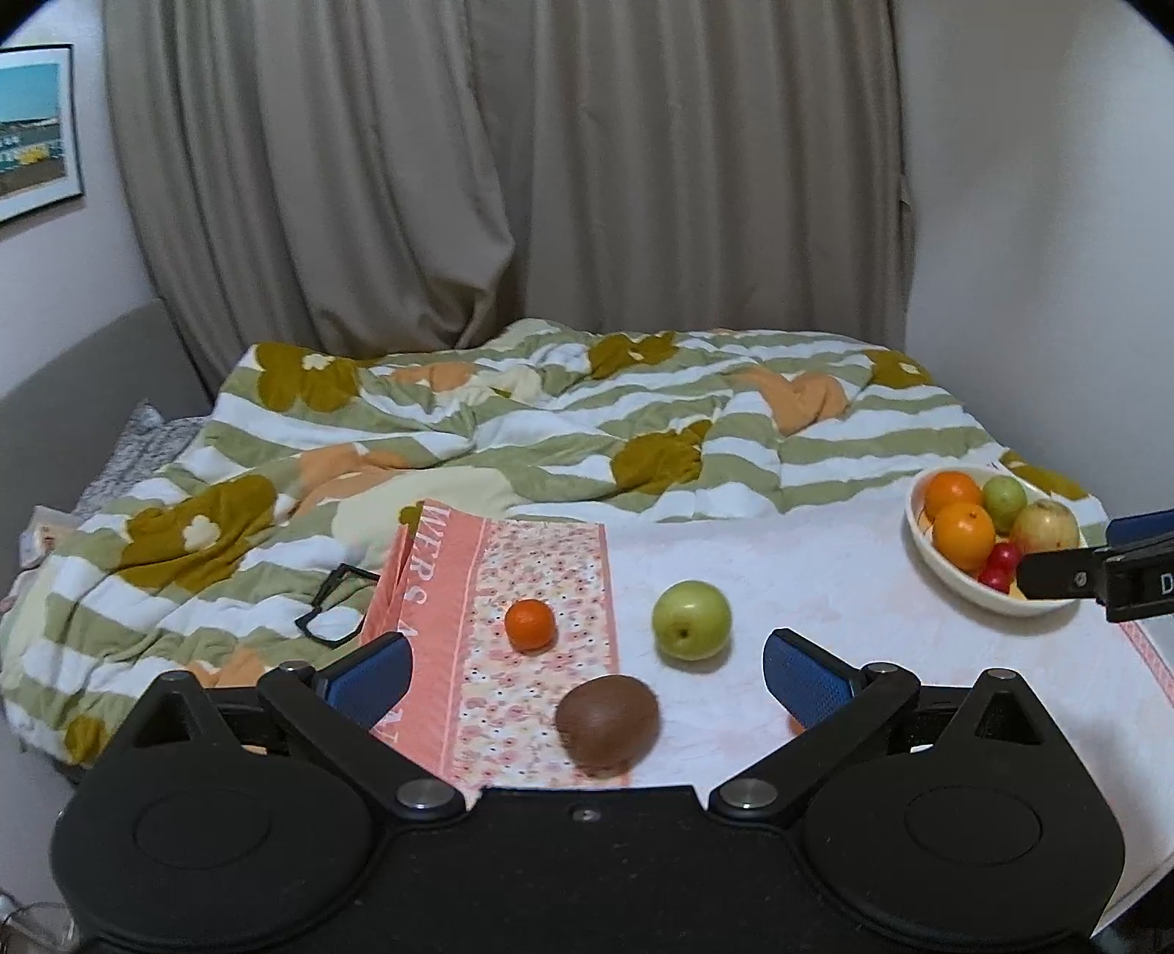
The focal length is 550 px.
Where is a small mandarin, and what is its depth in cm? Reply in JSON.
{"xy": [530, 624], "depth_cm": 37.4}
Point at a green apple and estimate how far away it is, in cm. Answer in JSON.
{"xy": [692, 618], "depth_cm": 34.3}
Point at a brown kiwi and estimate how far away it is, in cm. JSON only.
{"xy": [607, 725], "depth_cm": 29.4}
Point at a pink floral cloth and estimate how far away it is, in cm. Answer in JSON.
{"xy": [544, 558], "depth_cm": 46.2}
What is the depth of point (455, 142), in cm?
104.8
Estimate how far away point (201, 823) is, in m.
0.045
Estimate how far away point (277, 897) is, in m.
0.038
